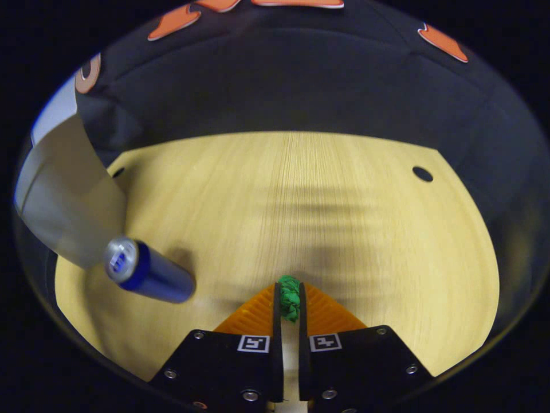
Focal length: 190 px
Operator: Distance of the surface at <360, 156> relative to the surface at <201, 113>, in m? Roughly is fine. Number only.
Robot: 0.39
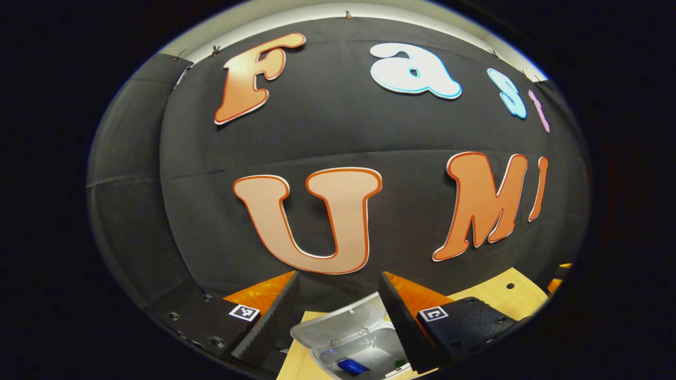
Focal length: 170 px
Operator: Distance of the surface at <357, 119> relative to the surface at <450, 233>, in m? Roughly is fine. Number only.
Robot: 0.37
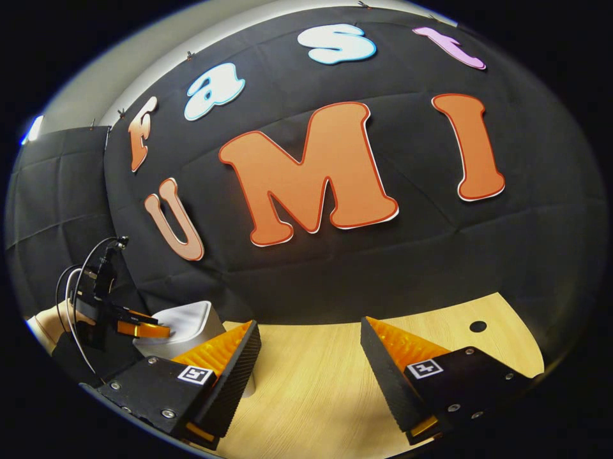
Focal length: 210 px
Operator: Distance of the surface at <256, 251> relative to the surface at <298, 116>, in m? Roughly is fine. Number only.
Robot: 0.40
